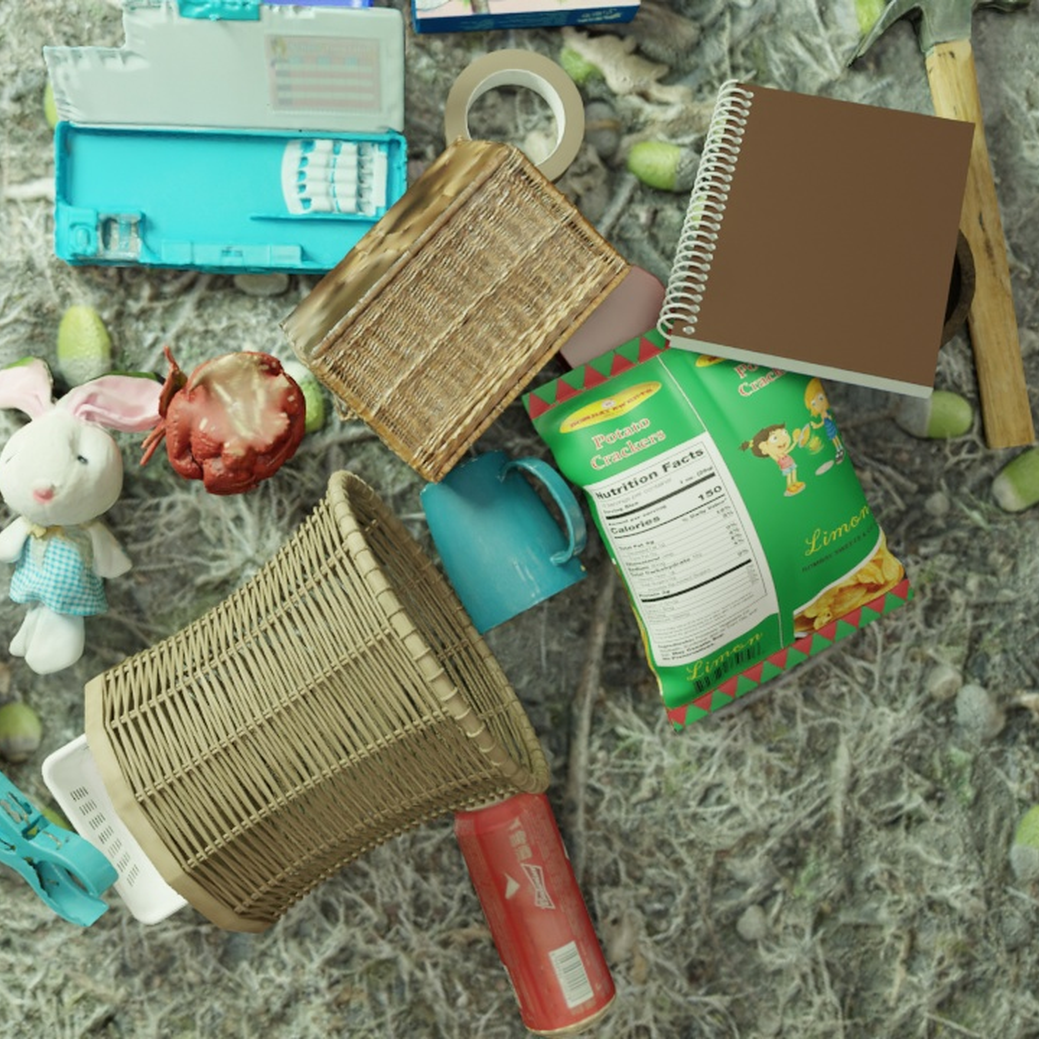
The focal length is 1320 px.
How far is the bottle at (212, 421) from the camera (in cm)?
83.9
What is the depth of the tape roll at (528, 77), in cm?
89.4
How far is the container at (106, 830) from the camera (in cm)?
87.5
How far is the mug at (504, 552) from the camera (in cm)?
86.6
